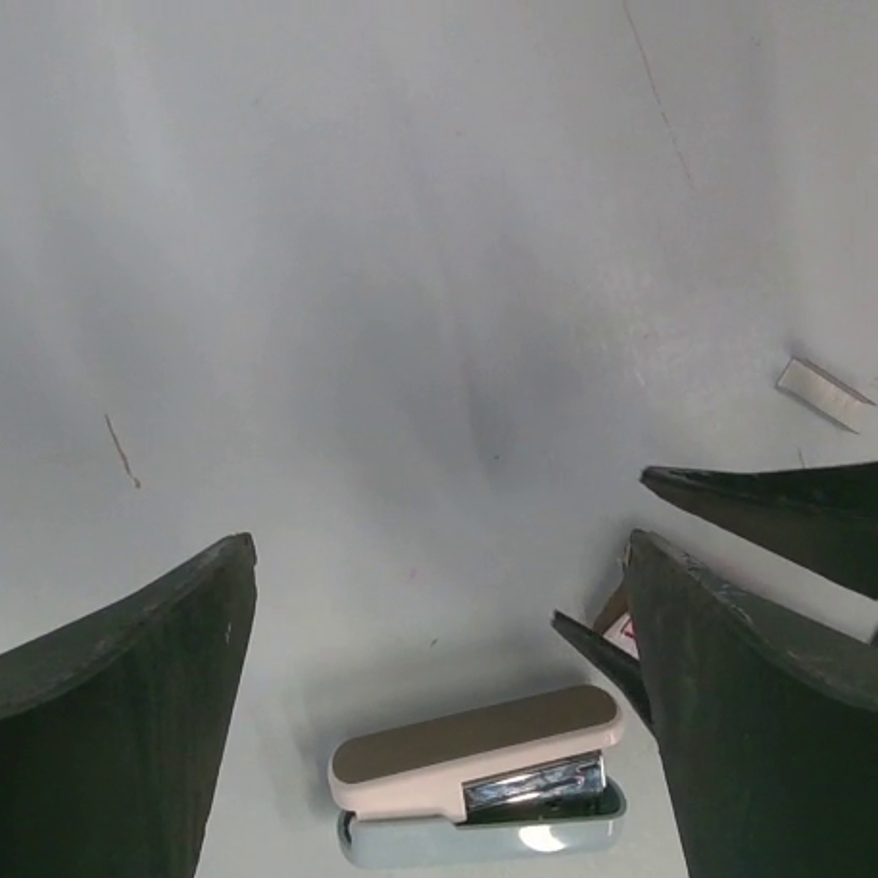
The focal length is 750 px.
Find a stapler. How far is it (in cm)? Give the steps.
Location: (506, 779)
Edge pixels: (332, 793), (604, 766)
Apparent span = sqrt((604 - 332)^2 + (793 - 766)^2) = 273 px
Real span: about 9.7 cm
Depth = focal length * real span / apparent span = 750 * 9.7 / 273 = 26.6 cm
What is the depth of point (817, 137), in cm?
25.4
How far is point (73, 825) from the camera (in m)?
0.080
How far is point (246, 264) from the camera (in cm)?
23.3
